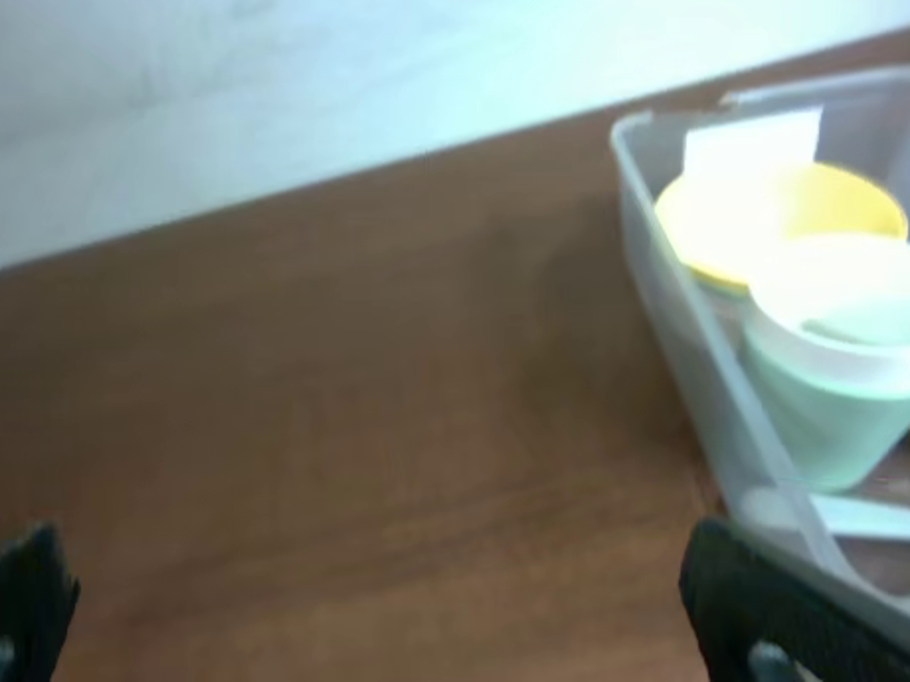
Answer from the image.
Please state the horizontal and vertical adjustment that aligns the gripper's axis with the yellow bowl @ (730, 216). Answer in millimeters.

Move 205 mm right and 35 mm down.

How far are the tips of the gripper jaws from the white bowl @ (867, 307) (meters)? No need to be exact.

0.26 m, roughly.

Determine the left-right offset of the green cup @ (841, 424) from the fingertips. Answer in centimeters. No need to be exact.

About 19 cm right.

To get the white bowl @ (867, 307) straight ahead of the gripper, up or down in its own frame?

It's down in the gripper's frame.

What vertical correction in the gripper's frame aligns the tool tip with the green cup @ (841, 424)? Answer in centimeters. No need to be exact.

It's 8 cm down.

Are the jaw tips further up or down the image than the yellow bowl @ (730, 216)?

The jaw tips are further down in the image.

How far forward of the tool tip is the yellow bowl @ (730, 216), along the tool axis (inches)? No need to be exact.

12 in forward.

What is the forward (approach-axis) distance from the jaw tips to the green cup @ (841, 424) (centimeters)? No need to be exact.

That'd be 15 cm.

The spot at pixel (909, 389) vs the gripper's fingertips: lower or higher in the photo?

The spot at pixel (909, 389) is higher in the photo.

